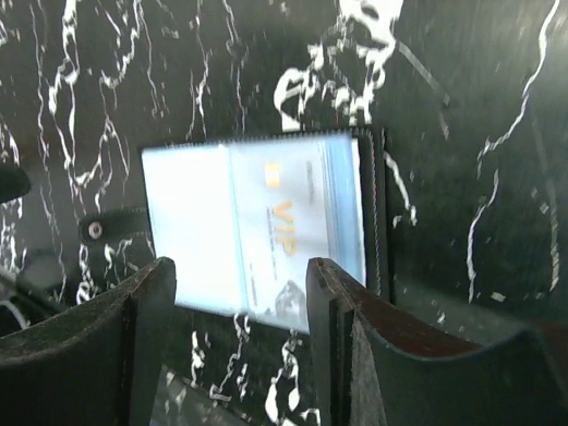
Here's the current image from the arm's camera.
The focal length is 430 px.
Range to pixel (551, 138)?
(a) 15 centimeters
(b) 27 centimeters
(a)
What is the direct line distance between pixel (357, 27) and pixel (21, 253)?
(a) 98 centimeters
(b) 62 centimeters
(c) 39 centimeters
(c)
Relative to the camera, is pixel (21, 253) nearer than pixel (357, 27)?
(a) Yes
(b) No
(b)
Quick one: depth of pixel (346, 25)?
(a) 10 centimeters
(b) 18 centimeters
(b)
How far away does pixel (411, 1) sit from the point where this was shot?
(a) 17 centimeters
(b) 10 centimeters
(a)
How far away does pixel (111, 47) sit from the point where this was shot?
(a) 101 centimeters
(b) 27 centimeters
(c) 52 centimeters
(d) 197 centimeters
(b)
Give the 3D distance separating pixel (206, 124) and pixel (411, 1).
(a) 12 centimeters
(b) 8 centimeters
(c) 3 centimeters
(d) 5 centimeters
(a)
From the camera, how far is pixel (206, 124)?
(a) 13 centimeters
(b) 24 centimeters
(b)
